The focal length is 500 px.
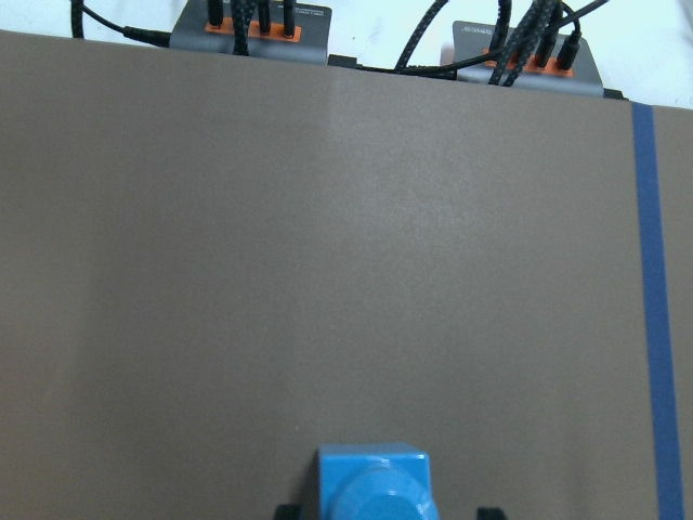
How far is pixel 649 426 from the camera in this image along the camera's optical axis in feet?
0.62

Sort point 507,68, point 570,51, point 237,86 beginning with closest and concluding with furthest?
point 237,86 → point 507,68 → point 570,51

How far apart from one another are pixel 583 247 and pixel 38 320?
0.702 feet

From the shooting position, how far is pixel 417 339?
19.2 cm

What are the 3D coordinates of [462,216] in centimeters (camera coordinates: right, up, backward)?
(4.8, 1.8, -20.8)

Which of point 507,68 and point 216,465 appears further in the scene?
point 507,68

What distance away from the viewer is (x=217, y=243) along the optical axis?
7.71 inches

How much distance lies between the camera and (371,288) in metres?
0.20

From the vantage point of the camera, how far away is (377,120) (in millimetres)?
217

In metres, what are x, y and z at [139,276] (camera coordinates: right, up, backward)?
(-0.079, -0.007, -0.190)

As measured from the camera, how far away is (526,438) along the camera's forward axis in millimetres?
185

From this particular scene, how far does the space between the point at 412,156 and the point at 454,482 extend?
129 mm

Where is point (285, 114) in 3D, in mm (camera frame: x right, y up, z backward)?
(-27, 62, -214)

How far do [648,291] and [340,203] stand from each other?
13.1cm

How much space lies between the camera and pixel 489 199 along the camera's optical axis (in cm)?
21.1

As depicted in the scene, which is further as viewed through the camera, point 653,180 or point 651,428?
point 653,180

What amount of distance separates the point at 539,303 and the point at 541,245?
25mm

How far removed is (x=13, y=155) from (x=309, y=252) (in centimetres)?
12.4

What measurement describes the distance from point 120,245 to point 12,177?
0.05 m

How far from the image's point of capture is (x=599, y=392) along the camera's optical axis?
192mm

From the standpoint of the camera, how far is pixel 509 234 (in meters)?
0.21

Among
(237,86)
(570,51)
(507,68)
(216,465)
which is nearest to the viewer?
(216,465)

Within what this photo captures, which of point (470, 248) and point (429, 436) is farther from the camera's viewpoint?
point (470, 248)
